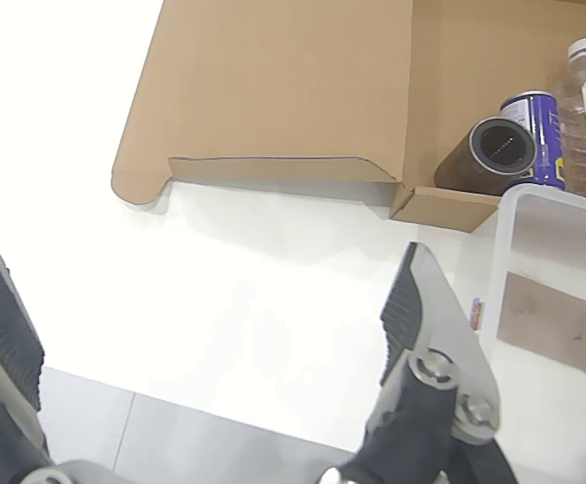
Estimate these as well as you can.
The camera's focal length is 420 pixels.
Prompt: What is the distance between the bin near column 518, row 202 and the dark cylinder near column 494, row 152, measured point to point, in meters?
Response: Approximately 0.063 m.

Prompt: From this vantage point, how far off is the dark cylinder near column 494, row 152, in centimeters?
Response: Close to 37.0 cm.

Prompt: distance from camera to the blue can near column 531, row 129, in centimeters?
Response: That's 39.0 cm.

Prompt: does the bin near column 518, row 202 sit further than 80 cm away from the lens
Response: No

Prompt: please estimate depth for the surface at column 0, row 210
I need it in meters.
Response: Approximately 0.376 m.

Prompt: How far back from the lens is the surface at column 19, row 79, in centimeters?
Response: The camera is 41.9 cm from the surface at column 19, row 79.

